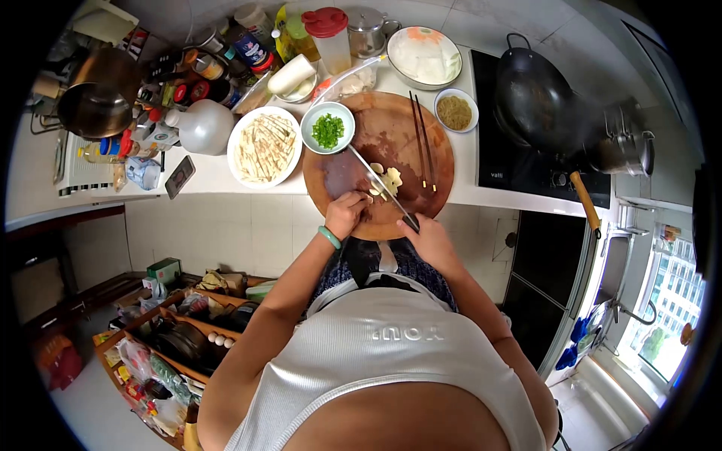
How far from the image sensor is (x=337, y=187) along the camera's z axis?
552 millimetres

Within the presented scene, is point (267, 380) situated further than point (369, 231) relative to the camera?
No

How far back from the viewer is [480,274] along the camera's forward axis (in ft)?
5.04

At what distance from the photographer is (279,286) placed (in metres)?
0.41

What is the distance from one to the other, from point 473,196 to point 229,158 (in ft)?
2.25

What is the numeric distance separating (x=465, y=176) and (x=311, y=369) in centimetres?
59.9

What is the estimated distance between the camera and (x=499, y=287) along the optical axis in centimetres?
150.9

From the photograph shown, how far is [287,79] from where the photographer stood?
47.8cm

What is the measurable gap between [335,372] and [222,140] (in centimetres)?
59.5

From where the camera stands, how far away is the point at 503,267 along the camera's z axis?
4.850ft

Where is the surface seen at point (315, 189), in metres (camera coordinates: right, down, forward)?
(-0.103, -0.080, 0.555)

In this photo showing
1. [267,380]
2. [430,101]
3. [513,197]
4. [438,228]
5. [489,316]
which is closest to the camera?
[267,380]

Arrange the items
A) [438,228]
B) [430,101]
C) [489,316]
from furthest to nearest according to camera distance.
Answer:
[430,101]
[438,228]
[489,316]

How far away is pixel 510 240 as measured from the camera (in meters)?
1.45

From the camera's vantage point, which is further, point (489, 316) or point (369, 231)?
point (369, 231)

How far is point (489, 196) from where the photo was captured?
600 millimetres

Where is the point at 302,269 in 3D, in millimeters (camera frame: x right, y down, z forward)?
(-109, 92, 445)

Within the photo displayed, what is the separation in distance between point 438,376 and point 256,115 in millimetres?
643

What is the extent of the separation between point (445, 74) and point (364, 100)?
0.822ft

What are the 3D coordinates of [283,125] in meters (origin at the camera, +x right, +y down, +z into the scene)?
(-0.186, -0.244, 0.520)

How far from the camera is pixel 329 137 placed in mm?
515

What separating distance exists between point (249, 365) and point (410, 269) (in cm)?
33.2

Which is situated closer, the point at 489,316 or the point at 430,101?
the point at 489,316
